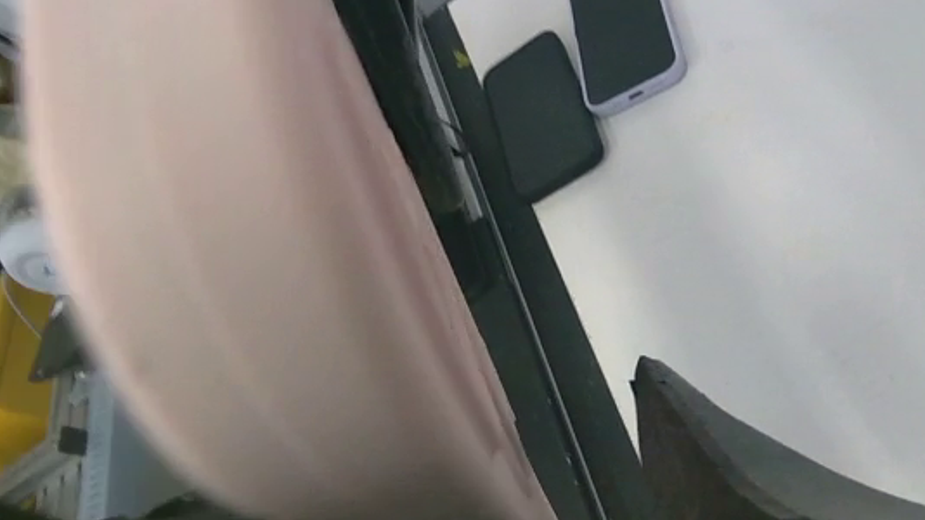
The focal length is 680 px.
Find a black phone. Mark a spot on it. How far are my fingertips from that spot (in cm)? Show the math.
Where the fingertips would meet: pixel (529, 376), depth ≈ 14.9 cm
Black phone: pixel (546, 127), depth ≈ 50.6 cm
Ahead = object depth − fingertip depth = 50.6 − 14.9 = 35.7 cm
Right of the fingertips ≈ 1.0 cm
Down from the fingertips ≈ -14.4 cm
Straight-line distance = √(ahead² + right² + down²) = √(35.7² + 1.0² + (-14.4)²) = 38.5 cm
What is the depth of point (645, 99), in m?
0.477
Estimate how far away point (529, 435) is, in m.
0.419
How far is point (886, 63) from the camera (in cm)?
39.2
